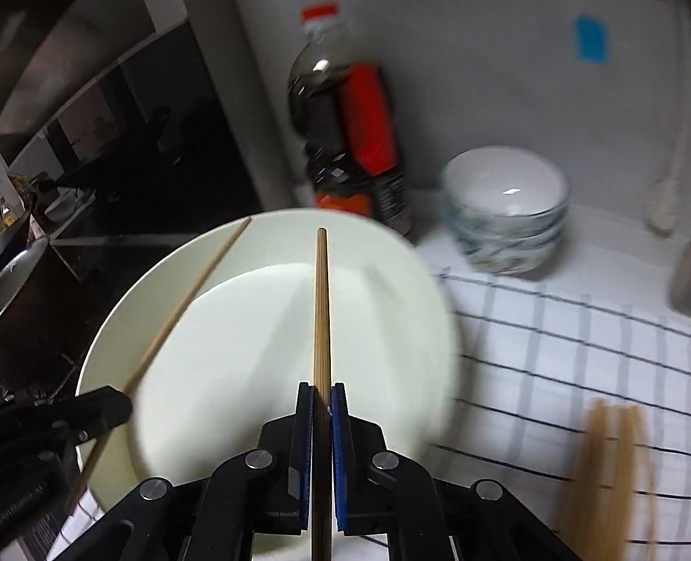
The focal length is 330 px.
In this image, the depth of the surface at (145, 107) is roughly 30.9 centimeters.
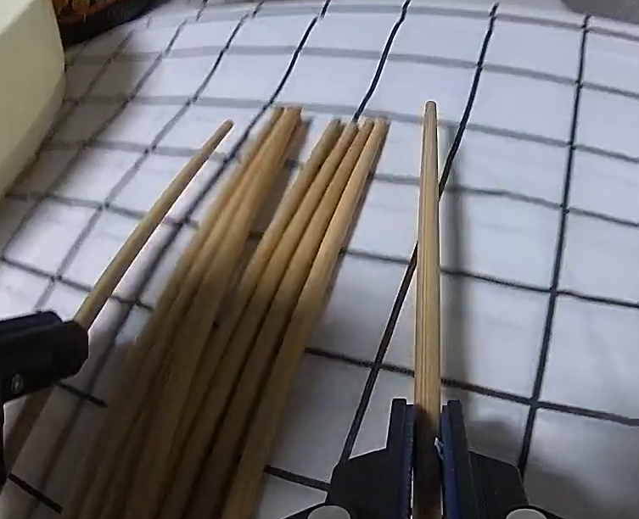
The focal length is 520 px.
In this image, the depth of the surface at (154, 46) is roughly 30.2 centimeters.
